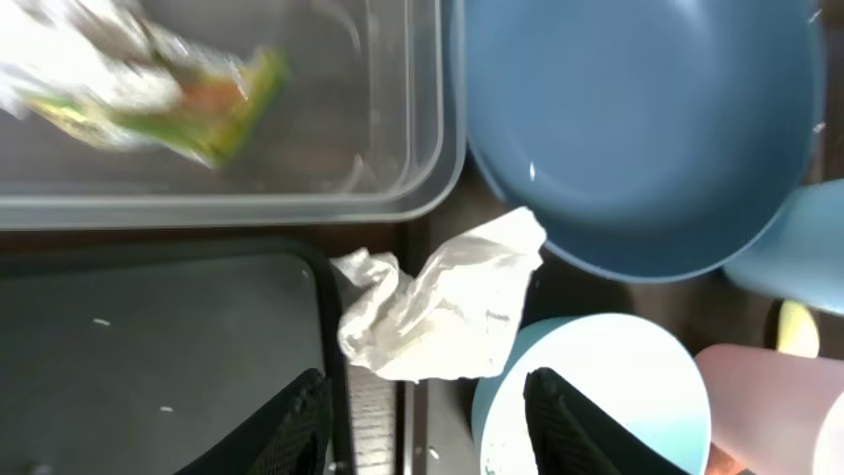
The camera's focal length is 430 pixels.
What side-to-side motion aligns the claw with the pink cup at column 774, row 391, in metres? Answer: 0.169 metres to the right to line up with the pink cup at column 774, row 391.
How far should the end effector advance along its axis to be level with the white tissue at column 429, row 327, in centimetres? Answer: I'd say 5.0 centimetres.
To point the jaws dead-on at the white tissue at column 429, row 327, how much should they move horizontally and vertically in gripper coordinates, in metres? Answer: The in-plane displacement from the gripper axis to the white tissue at column 429, row 327 amounts to 0.002 metres to the right and 0.022 metres down.
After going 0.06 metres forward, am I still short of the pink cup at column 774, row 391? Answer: Yes.
